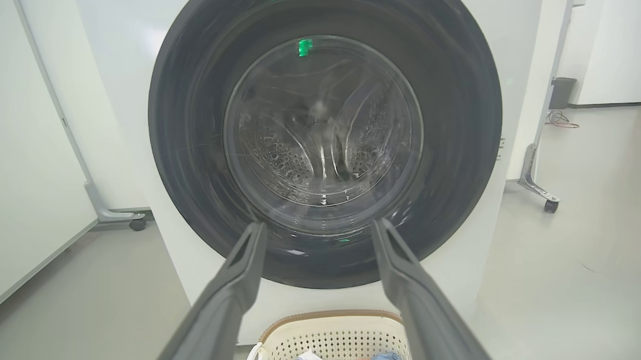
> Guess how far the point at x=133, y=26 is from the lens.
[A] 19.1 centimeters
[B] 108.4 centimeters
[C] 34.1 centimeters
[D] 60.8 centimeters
[C]
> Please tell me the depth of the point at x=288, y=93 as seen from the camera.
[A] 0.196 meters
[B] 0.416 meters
[B]
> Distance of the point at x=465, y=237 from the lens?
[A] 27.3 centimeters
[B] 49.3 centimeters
[B]
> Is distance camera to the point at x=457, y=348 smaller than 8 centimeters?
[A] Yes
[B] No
[A]
